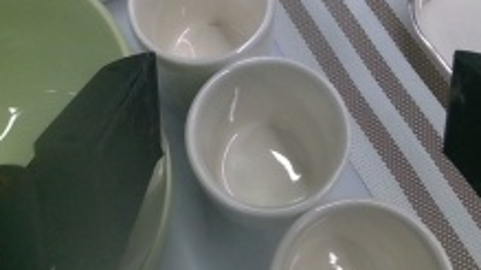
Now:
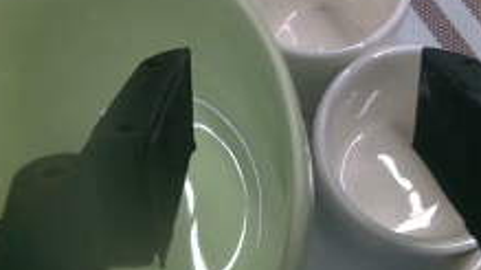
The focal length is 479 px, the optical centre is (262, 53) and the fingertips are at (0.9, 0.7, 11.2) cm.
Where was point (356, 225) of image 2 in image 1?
[230, 210]
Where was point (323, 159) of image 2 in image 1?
[194, 155]
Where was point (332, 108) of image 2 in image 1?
[203, 110]
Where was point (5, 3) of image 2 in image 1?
out of view
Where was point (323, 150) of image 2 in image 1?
[194, 147]
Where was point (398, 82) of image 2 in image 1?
[265, 87]
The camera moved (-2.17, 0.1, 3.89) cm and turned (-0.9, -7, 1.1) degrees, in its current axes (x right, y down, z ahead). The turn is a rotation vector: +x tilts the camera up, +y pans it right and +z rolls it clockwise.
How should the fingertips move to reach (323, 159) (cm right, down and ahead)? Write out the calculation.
Match in image 1: (194, 155)
Lens distortion: small
Without the rotation = (194, 155) rotated by (0.9, 7, -1.1) degrees = (255, 147)
Parallax in x = 255 − 323 = -68 px
Pixels from centre = 255 − 262 = -7 px
Depth = (focal length × move right − pixels from centre × move ahead) ÷ parallax = (479 × (-2.17) − (-7) × 3.89) ÷ (-68) = (-1039.43 − (-27.23)) ÷ (-68) = -1012.2 ÷ (-68) = 14.9 cm
Right of the camera = (x − centre x) × depth ÷ focal length = (323 − 262) × 14.9 ÷ 479 = 1.9 cm
Down from the camera = (y − centre y) × depth ÷ focal length = (159 − 53) × 14.9 ÷ 479 = 3.3 cm
From the fingertips = (right, down, depth) − fingertips = (1.9, 3.3, 14.9) − (0.9, 0.7, 11.2) = (1.0, 2.6, 3.7) cm
Between the fingers? no
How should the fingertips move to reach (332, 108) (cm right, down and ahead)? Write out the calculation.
Match in image 1: (203, 110)
Lens distortion: small
Without the rotation = (203, 110) rotated by (0.9, 7, -1.1) degrees = (263, 103)
Parallax in x = 263 − 332 = -69 px
Pixels from centre = 263 − 262 = 1 px
Depth = (focal length × move right − pixels from centre × move ahead) ÷ parallax = (479 × (-2.17) − 1 × 3.89) ÷ (-69) = (-1039.43 − 3.89) ÷ (-69) = -1043.32 ÷ (-69) = 15.1 cm
Right of the camera = (x − centre x) × depth ÷ focal length = (332 − 262) × 15.1 ÷ 479 = 2.2 cm
Down from the camera = (y − centre y) × depth ÷ focal length = (108 − 53) × 15.1 ÷ 479 = 1.7 cm
From the fingertips = (right, down, depth) − fingertips = (2.2, 1.7, 15.1) − (0.9, 0.7, 11.2) = (1.3, 1.0, 3.9) cm
Between the fingers? no
